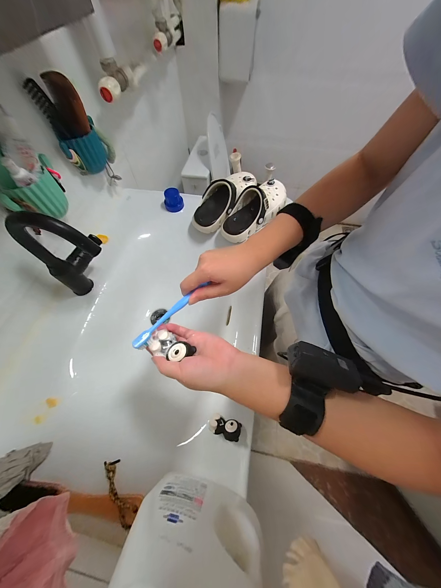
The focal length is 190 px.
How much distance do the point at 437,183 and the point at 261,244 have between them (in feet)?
0.532

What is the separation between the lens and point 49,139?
0.421 meters

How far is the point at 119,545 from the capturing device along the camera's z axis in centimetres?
28.3

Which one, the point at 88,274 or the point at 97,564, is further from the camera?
the point at 88,274

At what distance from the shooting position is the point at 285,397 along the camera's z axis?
0.666 ft

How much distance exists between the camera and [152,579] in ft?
0.462

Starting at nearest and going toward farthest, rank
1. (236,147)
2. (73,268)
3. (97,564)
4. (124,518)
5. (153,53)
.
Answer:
(97,564)
(124,518)
(73,268)
(153,53)
(236,147)

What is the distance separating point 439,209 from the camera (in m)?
0.153

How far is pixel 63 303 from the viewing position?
48.2 centimetres

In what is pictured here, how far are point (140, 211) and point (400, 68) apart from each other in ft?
5.887

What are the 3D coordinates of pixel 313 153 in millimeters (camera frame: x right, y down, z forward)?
(684, -1031, 1422)

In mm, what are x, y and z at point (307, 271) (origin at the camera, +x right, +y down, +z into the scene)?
(163, -43, 364)

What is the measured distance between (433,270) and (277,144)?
5.137 feet

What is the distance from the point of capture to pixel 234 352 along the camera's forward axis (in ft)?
0.757

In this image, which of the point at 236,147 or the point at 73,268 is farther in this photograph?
the point at 236,147

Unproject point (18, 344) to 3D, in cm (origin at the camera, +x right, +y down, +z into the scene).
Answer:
(-44.8, 11.1, 43.0)

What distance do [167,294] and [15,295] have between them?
0.353 meters

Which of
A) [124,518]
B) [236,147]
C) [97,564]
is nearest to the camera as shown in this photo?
[97,564]

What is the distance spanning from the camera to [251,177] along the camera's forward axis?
1.959 feet

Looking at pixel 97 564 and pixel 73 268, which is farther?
pixel 73 268

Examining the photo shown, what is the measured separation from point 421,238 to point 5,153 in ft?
2.019

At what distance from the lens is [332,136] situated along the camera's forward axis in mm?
1368

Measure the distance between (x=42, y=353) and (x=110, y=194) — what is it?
495 millimetres
